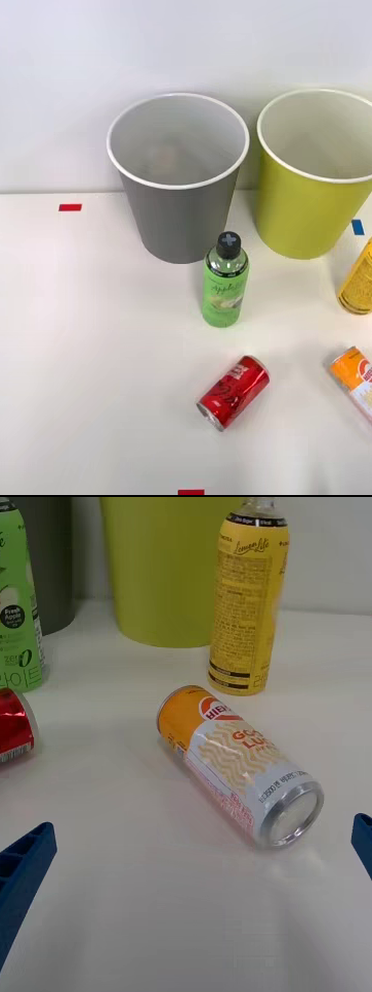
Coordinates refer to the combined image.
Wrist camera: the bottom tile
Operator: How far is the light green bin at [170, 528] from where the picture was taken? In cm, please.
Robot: 41.2 cm
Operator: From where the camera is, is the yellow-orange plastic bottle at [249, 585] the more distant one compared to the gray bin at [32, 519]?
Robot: No
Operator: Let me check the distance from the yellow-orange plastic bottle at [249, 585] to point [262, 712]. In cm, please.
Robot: 12.1 cm
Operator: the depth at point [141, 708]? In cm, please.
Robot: 38.7 cm
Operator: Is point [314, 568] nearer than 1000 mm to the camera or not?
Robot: Yes
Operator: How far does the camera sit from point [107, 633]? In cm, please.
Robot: 52.8 cm
